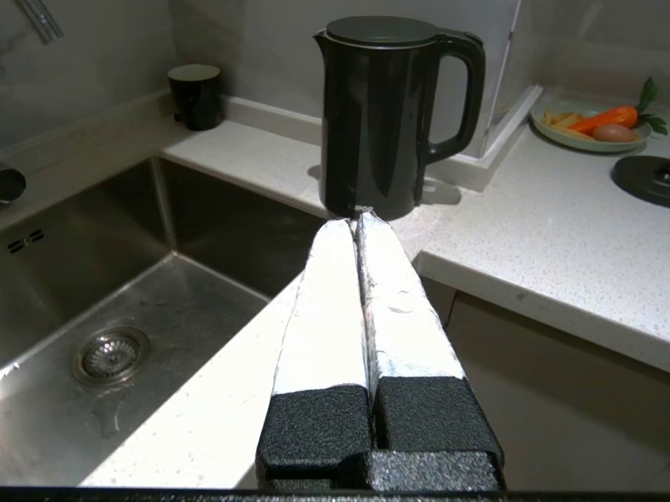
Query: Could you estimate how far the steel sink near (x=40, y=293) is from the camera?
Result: Around 62.2 cm.
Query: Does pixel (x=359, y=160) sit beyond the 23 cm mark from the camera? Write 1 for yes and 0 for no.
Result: 1
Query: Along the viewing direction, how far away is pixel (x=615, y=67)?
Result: Its depth is about 87.0 cm.
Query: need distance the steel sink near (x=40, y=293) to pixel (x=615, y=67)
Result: Best guess: 105.2 cm.
